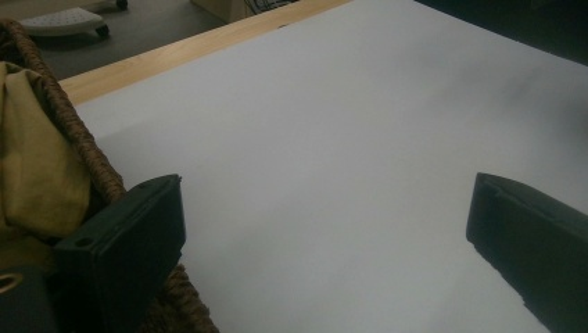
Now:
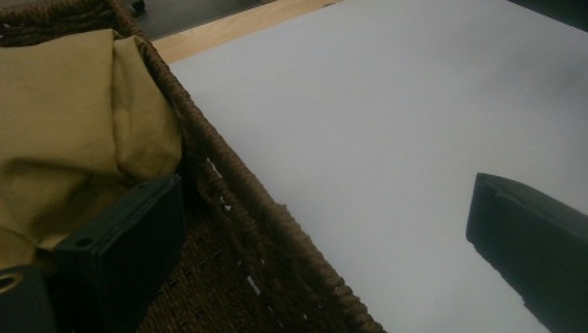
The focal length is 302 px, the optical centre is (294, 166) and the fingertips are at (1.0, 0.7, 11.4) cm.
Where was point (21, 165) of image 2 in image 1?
out of view
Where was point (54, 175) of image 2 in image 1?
out of view
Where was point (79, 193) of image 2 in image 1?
out of view
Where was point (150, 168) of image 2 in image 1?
[50, 219]
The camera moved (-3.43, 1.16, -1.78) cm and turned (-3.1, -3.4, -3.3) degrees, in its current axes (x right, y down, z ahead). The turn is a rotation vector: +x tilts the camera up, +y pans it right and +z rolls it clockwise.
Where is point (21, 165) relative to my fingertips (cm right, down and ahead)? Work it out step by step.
In image 1: out of view, so can't triangulate
Estimated depth: about 16.3 cm
Right of the camera: about -14.9 cm
Down from the camera: about 0.0 cm
Offset = (right, down, depth) - fingertips = (-14.9, 0.0, 16.3) - (1.0, 0.7, 11.4) = (-15.9, -0.7, 4.9) cm
Between the fingers? no
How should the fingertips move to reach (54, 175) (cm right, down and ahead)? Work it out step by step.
In image 1: out of view, so can't triangulate
Estimated depth: about 17.2 cm
Right of the camera = (x - centre x) * depth / focal length = (54 - 294) * 17.2 / 302 = -13.7 cm
Down from the camera = (y - centre y) * depth / focal length = (175 - 166) * 17.2 / 302 = 0.5 cm
Offset = (right, down, depth) - fingertips = (-13.7, 0.5, 17.2) - (1.0, 0.7, 11.4) = (-14.7, -0.2, 5.8) cm
Between the fingers? no
